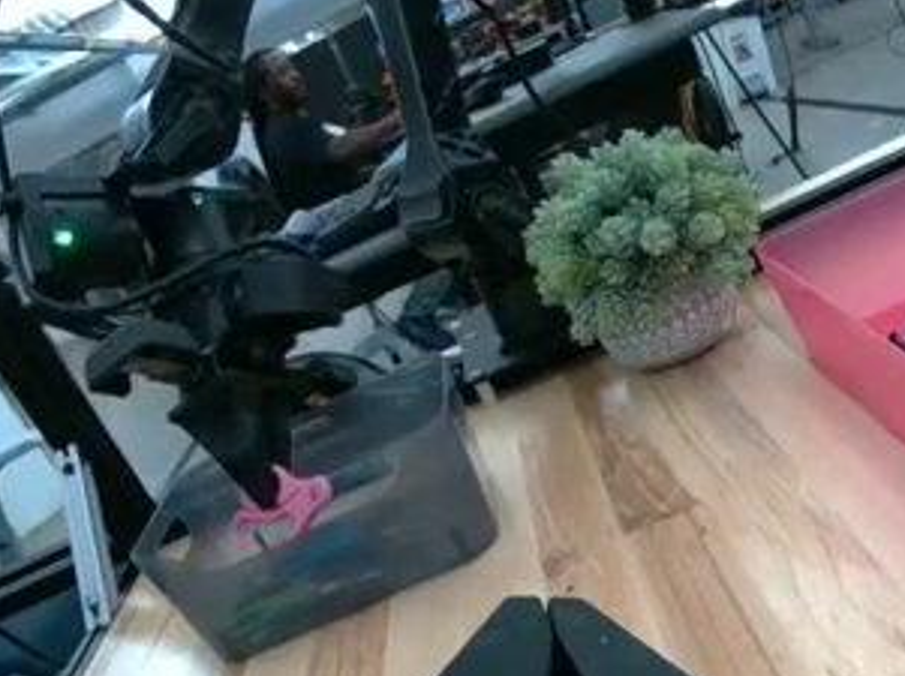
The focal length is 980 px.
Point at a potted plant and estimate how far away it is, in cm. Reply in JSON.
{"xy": [644, 226], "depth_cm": 56.5}
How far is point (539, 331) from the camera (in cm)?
75.3
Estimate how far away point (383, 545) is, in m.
0.53
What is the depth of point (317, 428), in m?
0.67
